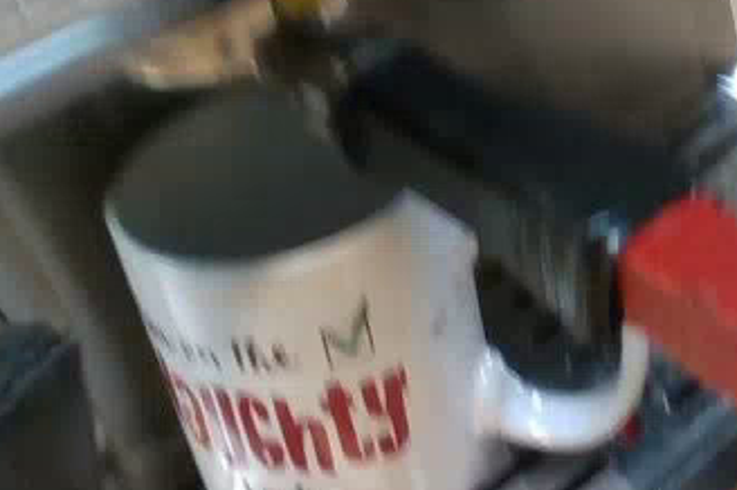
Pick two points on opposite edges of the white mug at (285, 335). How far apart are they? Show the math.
True span ≈ 11.3 cm
Endpoints: (109, 218), (479, 464)
Span in pixels = √((479 − 109)² + (464 − 218)²) = 444 px
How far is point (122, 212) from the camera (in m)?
0.315
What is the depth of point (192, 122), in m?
0.339
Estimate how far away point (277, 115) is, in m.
0.333
